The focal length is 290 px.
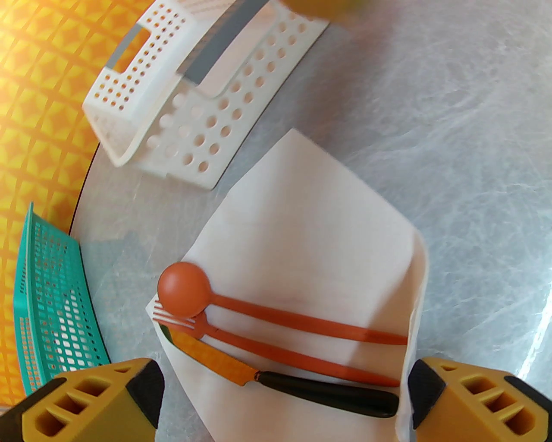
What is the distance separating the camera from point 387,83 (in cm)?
16.0

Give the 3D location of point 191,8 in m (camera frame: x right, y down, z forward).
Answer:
(-0.131, -0.333, 0.314)

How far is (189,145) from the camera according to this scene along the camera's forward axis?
6.74 inches

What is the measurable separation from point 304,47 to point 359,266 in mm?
174

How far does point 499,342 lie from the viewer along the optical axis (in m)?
0.10

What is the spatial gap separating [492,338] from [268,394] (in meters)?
0.13

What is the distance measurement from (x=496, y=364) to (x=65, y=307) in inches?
15.31

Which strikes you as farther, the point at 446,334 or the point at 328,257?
the point at 328,257

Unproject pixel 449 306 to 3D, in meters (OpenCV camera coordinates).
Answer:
(0.083, 0.036, 0.118)

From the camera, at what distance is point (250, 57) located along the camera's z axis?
0.17 metres

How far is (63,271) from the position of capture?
29.4 cm

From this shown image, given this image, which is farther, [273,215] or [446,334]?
[273,215]

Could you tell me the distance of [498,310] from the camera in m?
0.10

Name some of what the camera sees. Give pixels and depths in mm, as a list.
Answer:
- spoon [184, 288]: 191 mm

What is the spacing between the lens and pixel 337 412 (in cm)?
13.2

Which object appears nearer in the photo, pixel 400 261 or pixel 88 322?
pixel 400 261

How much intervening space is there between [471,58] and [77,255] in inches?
19.64

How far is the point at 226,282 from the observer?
0.19 meters
